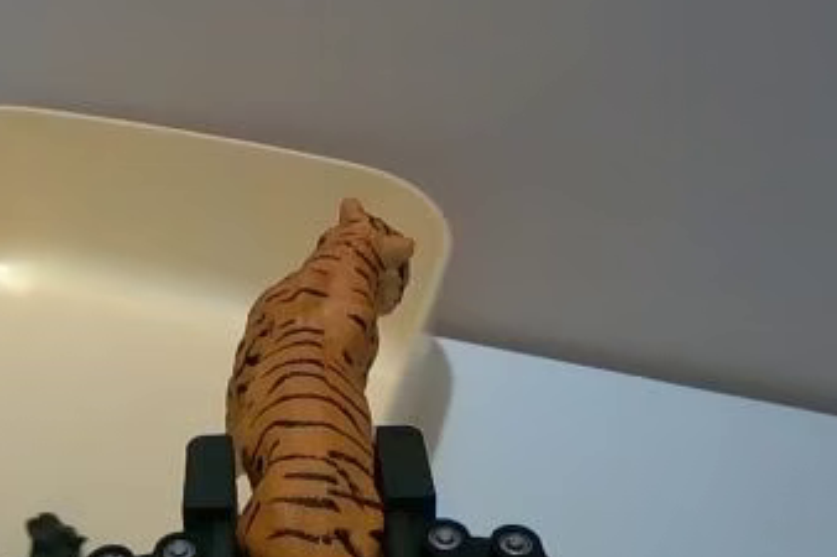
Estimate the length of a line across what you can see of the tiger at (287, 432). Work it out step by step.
True span: about 2.6 cm
Endpoints: (225, 426), (376, 441)
Span in the image = sqrt((376 - 225)^2 + (441 - 426)^2) = 152 px
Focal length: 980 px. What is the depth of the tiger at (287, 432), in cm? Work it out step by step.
Distance from the camera = focal length * true span / span in the image = 980 * 2.6 / 152 = 16.8 cm
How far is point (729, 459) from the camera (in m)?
0.370
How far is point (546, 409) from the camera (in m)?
0.389
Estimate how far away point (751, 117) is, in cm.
34.4
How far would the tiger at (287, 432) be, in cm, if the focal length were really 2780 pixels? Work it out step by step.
Distance from the camera = focal length * true span / span in the image = 2780 * 2.6 / 152 = 47.6 cm
